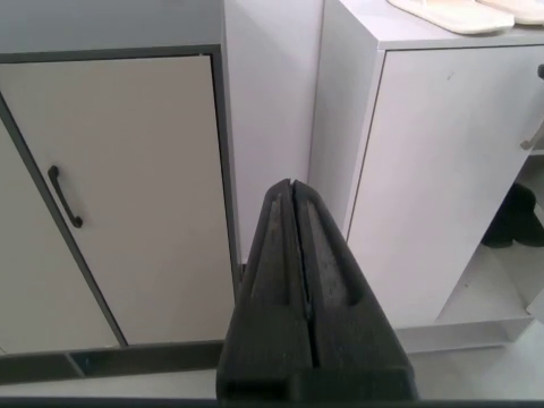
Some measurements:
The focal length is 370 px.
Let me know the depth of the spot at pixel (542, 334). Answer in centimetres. Looking through the camera, the spot at pixel (542, 334) is about 89.2 centimetres away.
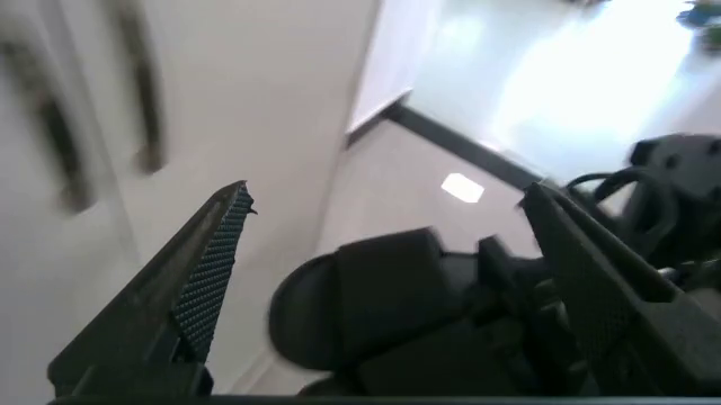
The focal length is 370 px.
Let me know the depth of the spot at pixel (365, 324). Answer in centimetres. Looking through the camera, the spot at pixel (365, 324) is about 23.2 centimetres away.
